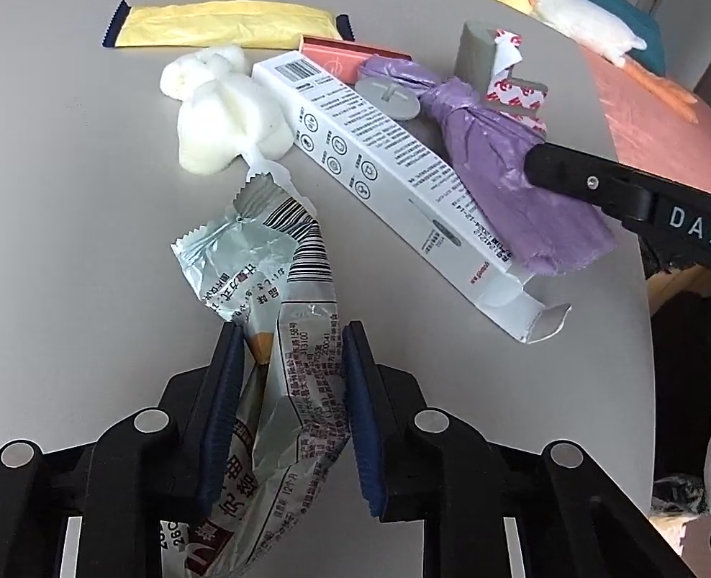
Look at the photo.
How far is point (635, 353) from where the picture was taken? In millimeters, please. 187 millimeters
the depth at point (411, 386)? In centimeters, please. 9.6 centimeters
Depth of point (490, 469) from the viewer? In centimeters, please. 7.1 centimeters
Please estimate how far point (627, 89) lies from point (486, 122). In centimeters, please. 154.0 centimeters
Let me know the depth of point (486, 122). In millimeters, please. 185 millimeters
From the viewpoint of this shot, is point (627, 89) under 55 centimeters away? No
